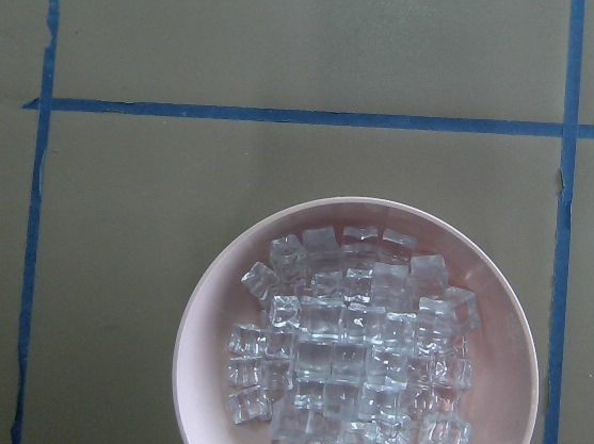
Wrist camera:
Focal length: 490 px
> Can you estimate how wide the ice at (247, 405) actually is, in cm? Use a full sentence.
The physical width of the ice at (247, 405) comes out to 2.5 cm.
> what depth is the ice at (247, 405) at
In cm, please. Use a full sentence.
As far as I can tell, the ice at (247, 405) is 32.6 cm from the camera.
> Length of the straight line joining the pink bowl at (501, 403) and the ice at (247, 405), in cm? Use a full sentence.
The segment joining the pink bowl at (501, 403) and the ice at (247, 405) has a length of 16.2 cm.
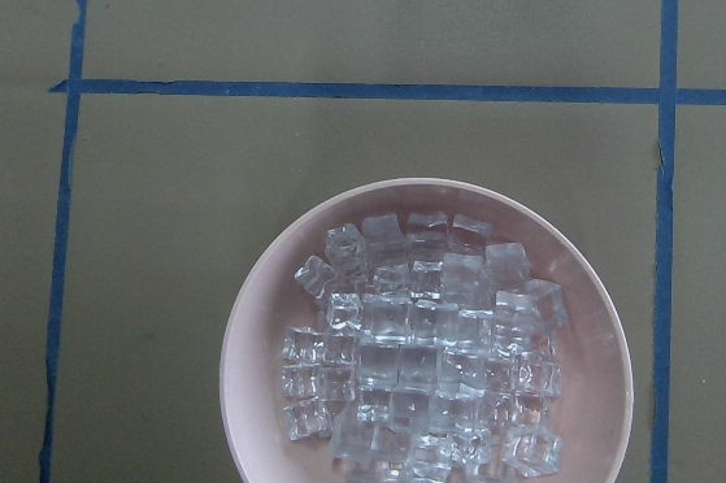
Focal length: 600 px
> what depth is the pink bowl at
In cm, please. Use a full sentence.
As far as I can tell, the pink bowl is 32.7 cm from the camera.
> Length of the straight line joining the ice at (298, 377) and the pink bowl at (281, 469), in cm? Use a full sentence.
The segment joining the ice at (298, 377) and the pink bowl at (281, 469) has a length of 5.0 cm.
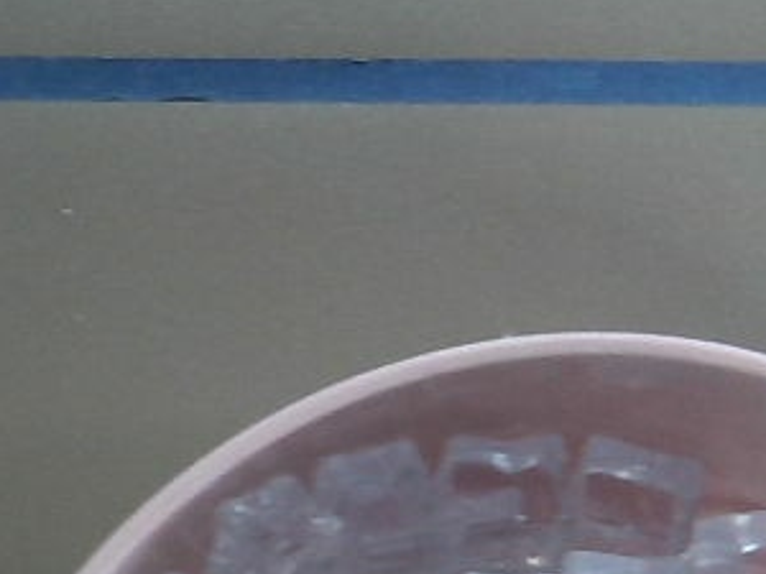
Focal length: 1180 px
> what depth is the ice at (634, 496) at
In cm, please. Use a full sentence.
As far as I can tell, the ice at (634, 496) is 23.4 cm from the camera.
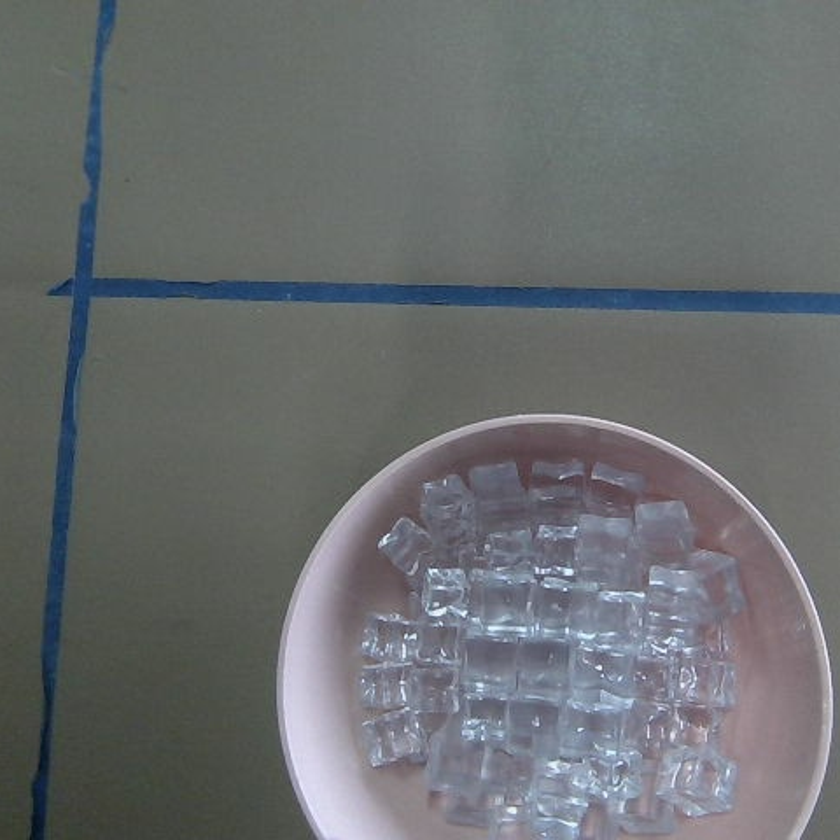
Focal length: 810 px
> what depth is the ice at (394, 735) at
In cm, please. Use a full sentence.
As far as I can tell, the ice at (394, 735) is 34.9 cm from the camera.
